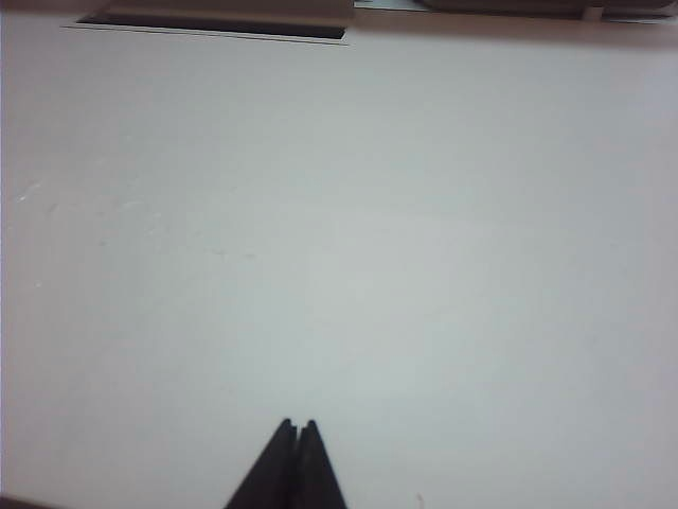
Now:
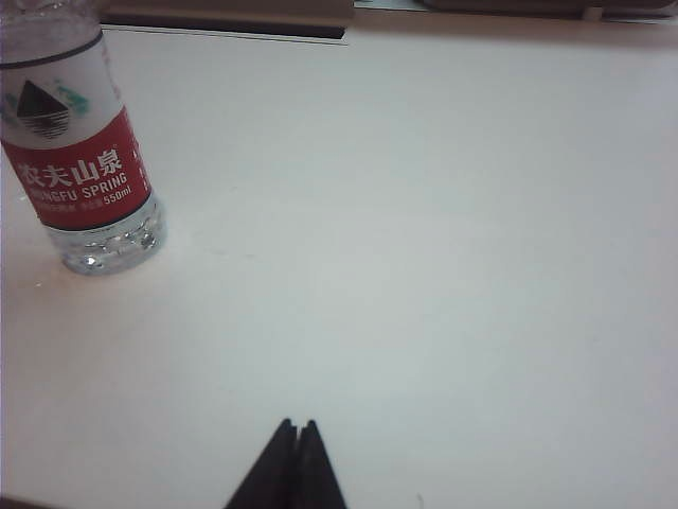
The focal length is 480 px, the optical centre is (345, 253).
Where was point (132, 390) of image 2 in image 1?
[131, 390]
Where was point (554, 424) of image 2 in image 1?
[555, 424]
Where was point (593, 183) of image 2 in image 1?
[593, 183]
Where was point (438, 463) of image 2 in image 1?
[437, 463]
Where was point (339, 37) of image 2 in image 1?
[339, 37]
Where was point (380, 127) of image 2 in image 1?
[380, 127]
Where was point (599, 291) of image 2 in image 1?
[599, 290]
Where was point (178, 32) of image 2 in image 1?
[177, 32]
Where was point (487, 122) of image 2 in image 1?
[487, 121]
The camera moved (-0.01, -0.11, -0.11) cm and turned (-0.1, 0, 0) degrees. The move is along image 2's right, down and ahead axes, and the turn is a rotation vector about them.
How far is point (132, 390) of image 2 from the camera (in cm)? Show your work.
In image 1: (131, 390)
Lens distortion: small
Without the rotation = (131, 390) rotated by (0.1, 0, 0) degrees = (131, 389)
Shift in x = 131 - 132 = -1 px, too small to triangulate
Depth ≈ 22.9 cm
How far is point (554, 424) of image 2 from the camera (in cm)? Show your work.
In image 1: (555, 424)
Lens distortion: small
Without the rotation = (555, 424) rotated by (0.1, 0, 0) degrees = (555, 423)
Shift in x = 555 - 554 = 1 px, too small to triangulate
Depth ≈ 21.6 cm
